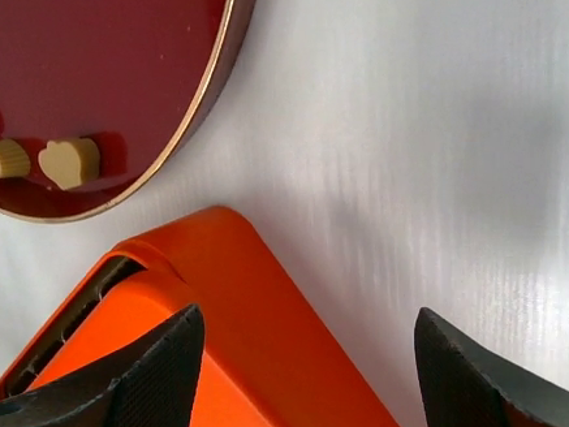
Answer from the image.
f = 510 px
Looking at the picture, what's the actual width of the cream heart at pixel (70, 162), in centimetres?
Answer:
2.9 centimetres
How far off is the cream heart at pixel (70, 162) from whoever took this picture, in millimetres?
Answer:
243 millimetres
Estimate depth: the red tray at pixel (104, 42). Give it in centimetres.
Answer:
22.8 centimetres
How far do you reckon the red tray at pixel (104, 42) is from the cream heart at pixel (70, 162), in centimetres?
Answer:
5.8 centimetres
